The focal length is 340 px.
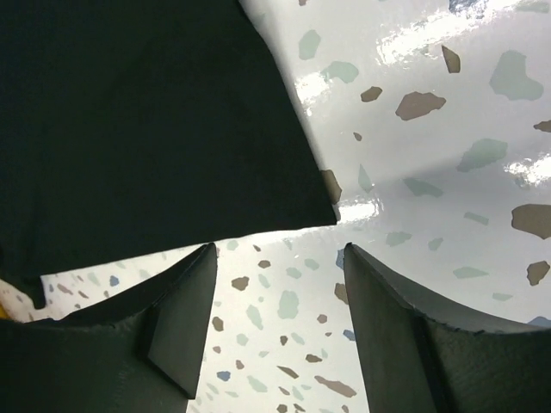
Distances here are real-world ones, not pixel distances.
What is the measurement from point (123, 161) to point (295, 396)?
9.18 inches

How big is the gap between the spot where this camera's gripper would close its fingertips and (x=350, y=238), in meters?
0.062

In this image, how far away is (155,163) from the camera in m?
0.250

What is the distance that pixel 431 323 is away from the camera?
6.4 cm

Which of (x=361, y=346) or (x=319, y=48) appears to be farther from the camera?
(x=319, y=48)

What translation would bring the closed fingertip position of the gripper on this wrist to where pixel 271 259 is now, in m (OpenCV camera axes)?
(-0.006, 0.014, 0.081)

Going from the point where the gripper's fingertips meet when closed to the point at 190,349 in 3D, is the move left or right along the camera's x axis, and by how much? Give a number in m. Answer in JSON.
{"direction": "left", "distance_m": 0.028}

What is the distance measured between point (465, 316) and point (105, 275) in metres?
0.356

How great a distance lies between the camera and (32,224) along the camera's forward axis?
0.378m

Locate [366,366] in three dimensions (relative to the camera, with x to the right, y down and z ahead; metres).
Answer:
(0.028, 0.052, 0.112)

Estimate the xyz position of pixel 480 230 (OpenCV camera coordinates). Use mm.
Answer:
(95, 9, 160)

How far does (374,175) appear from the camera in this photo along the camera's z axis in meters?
0.176

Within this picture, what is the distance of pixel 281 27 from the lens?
0.559 ft

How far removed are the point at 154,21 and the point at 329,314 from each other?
0.704 feet

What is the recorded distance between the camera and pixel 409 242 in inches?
7.07

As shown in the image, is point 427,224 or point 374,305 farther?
point 427,224

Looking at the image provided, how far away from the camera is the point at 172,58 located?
0.208 metres

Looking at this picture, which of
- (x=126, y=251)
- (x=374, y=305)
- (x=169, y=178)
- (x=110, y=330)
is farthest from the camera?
(x=126, y=251)

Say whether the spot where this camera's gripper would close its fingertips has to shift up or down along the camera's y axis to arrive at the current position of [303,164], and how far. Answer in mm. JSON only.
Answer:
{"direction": "up", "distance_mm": 45}

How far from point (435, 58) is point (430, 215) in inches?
2.87

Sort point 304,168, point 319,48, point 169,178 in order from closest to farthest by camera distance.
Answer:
point 319,48 → point 304,168 → point 169,178

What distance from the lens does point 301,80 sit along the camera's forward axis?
0.176 meters

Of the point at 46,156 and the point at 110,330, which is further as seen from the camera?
the point at 46,156

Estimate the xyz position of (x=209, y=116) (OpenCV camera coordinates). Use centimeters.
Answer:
(-4.5, -6.0, 21.1)

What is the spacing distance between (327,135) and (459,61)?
0.068 metres

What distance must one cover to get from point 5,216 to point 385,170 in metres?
0.451

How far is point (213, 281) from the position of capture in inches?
5.55
